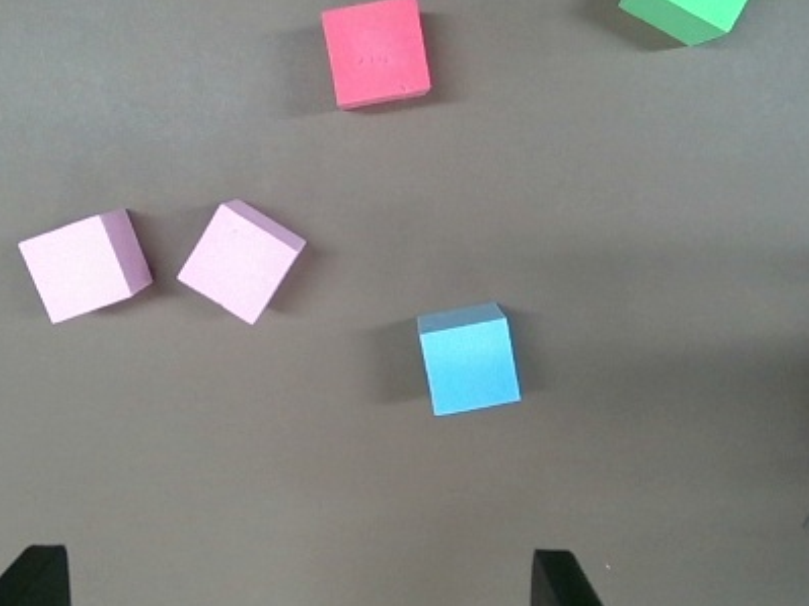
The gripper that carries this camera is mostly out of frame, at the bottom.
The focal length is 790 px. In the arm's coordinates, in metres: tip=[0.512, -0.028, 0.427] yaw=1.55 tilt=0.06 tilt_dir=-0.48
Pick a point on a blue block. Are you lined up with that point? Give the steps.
Blue block: pixel (467, 345)
Spot straight below the gripper: (350, 300)
Gap right in the picture ≈ 0.080 m
Gap up in the picture ≈ -0.024 m
Picture right, in the arm's axes = (cos(yaw), sin(yaw)) = (cos(1.55), sin(1.55)) = (0.021, 1.000)
Picture up, in the arm's axes = (-sin(yaw), cos(yaw)) = (-1.000, 0.021)
Move = gap right × picture right + gap up × picture up = 0.080 × (0.021, 1.000) + (-0.024) × (-1.000, 0.021) = (0.026, 0.079) m
Goal = tip + move = (0.512, -0.028) + (0.026, 0.079) = (0.538, 0.051) m
Distance to move = √(0.026² + 0.079²) = 0.083 m
Lined up (within 0.02 m)? 0.083 ≥ 0.02, so no
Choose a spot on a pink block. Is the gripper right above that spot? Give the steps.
Pink block: pixel (372, 37)
Spot straight below the gripper: (350, 300)
Gap right in the picture ≈ 0.018 m
Gap up in the picture ≈ 0.179 m
Picture right, in the arm's axes = (cos(yaw), sin(yaw)) = (cos(1.55), sin(1.55)) = (0.021, 1.000)
Picture up, in the arm's axes = (-sin(yaw), cos(yaw)) = (-1.000, 0.021)
Move = gap right × picture right + gap up × picture up = 0.018 × (0.021, 1.000) + 0.179 × (-1.000, 0.021) = (-0.179, 0.022) m
Goal = tip + move = (0.512, -0.028) + (-0.179, 0.022) = (0.333, -0.006) m
Distance to move = √((-0.179)² + 0.022²) = 0.180 m
Lined up (within 0.02 m)? 0.180 ≥ 0.02, so no
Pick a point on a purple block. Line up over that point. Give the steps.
Purple block: pixel (88, 264)
Spot straight below the gripper: (350, 300)
Gap right in the picture ≈ -0.176 m
Gap up in the picture ≈ 0.036 m
Picture right, in the arm's axes = (cos(yaw), sin(yaw)) = (cos(1.55), sin(1.55)) = (0.021, 1.000)
Picture up, in the arm's axes = (-sin(yaw), cos(yaw)) = (-1.000, 0.021)
Move = gap right × picture right + gap up × picture up = -0.176 × (0.021, 1.000) + 0.036 × (-1.000, 0.021) = (-0.040, -0.175) m
Goal = tip + move = (0.512, -0.028) + (-0.040, -0.175) = (0.472, -0.203) m
Distance to move = √((-0.040)² + (-0.175)²) = 0.180 m
Already lined up (within 0.02 m)? 0.180 ≥ 0.02, so no
